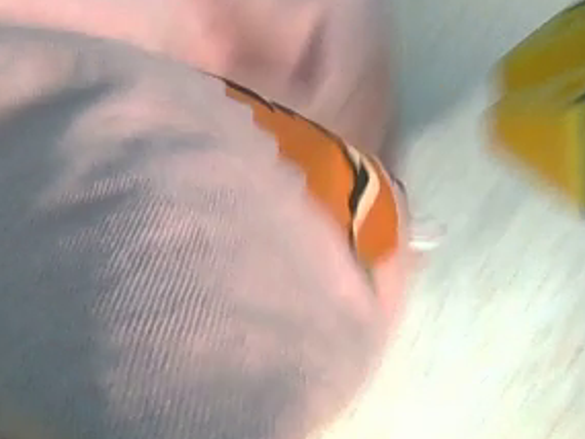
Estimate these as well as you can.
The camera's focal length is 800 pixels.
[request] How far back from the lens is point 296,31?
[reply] Maybe 11.2 in.
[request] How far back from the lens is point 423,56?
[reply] Maybe 15.6 in.
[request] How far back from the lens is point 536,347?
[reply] Maybe 14.4 in.
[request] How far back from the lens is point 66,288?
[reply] Maybe 3.8 in.
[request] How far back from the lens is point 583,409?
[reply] Maybe 14.6 in.
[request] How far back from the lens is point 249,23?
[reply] Maybe 10.8 in.
